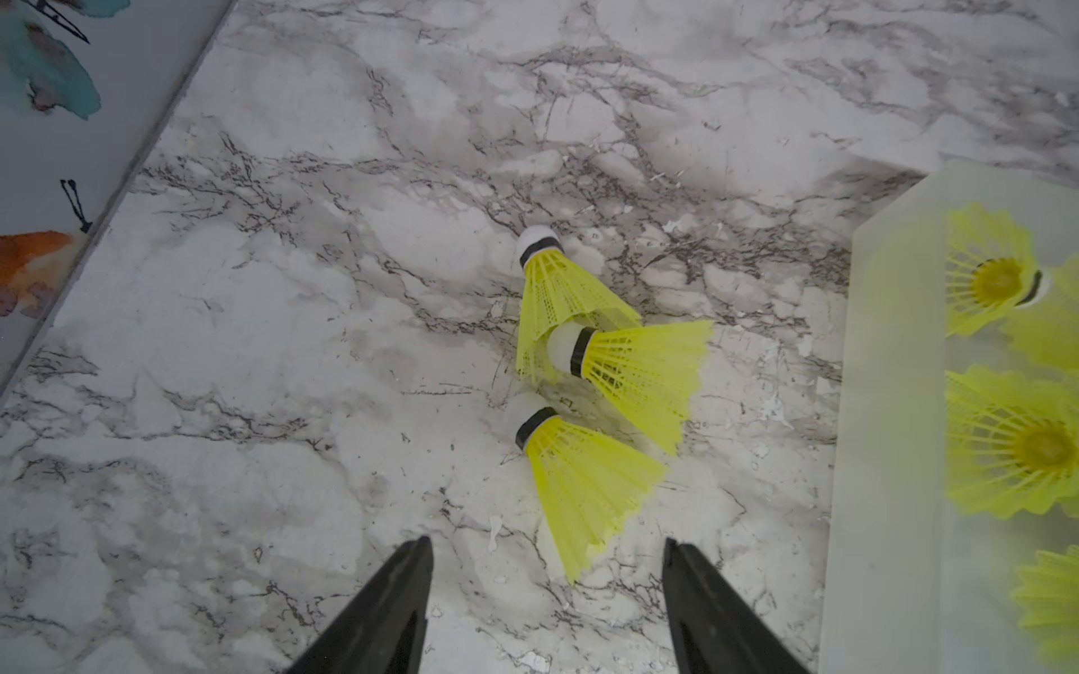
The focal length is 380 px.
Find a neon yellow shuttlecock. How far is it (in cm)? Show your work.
Position in the image: (991, 268)
Edge pixels: (991, 213), (991, 321)
Size in the image = 321 − 213 = 108 px
True size ≈ 4.9 cm
Depth = focal length × true size / size in the image = 380 × 4.9 / 108 = 17.2 cm
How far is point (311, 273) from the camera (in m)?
0.223
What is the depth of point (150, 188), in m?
0.235
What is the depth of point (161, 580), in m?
0.187
